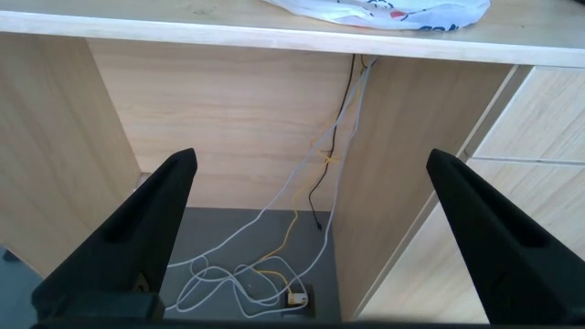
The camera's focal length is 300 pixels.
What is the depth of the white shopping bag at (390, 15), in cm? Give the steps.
Real size: about 17.1 cm
Opposite edges: (300, 15), (482, 15)
Apparent size = 482 - 300 = 182 px
Distance = focal length * real size / apparent size = 300 * 17.1 / 182 = 28.2 cm
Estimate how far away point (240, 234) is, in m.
1.087
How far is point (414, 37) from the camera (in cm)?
27.9
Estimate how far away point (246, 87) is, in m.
0.754
